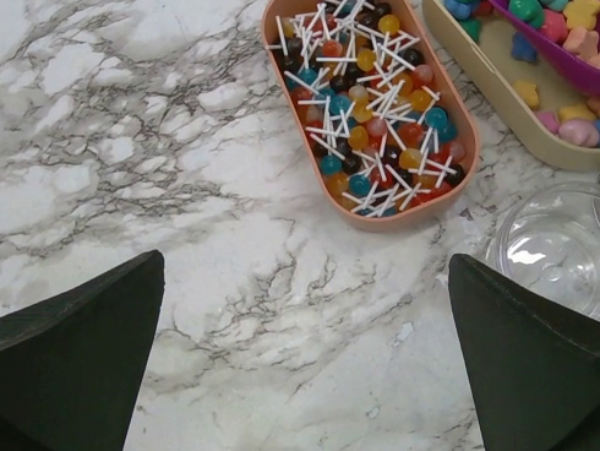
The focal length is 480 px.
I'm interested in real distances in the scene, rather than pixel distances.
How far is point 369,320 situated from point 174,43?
274 millimetres

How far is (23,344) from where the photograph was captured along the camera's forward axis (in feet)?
0.28

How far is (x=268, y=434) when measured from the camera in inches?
12.31

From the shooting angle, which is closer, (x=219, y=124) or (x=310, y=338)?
(x=310, y=338)

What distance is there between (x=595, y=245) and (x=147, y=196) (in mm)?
316

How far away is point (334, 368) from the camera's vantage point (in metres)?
0.31

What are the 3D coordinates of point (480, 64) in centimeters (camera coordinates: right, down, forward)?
(11.8, -10.5, 30.2)

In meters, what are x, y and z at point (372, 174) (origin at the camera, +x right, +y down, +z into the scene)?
(0.049, -0.034, 0.321)

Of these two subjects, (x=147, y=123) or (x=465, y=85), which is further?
(x=147, y=123)

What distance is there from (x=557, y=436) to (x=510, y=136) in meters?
0.28

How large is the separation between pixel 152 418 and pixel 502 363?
28.5cm

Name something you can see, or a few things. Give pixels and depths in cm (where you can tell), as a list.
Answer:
- clear empty jar (573, 254)
- beige oval tray (483, 88): 31.8 cm

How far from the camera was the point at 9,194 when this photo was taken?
39.6 cm

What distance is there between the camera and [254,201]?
0.35 meters

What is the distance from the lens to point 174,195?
1.199ft

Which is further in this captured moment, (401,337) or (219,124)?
(219,124)

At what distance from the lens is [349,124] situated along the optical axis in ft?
1.07

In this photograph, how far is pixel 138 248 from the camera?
14.24 inches
